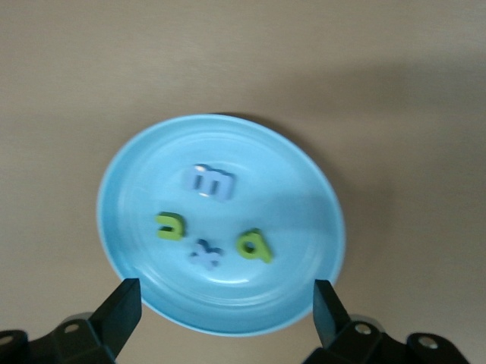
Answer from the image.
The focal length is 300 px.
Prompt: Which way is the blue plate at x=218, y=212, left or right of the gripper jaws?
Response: Left.

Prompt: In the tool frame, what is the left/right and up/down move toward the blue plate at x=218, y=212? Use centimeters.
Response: 1.3 centimeters left, then 3.1 centimeters up.

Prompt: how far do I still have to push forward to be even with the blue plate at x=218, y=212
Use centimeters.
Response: About 8.9 centimeters.

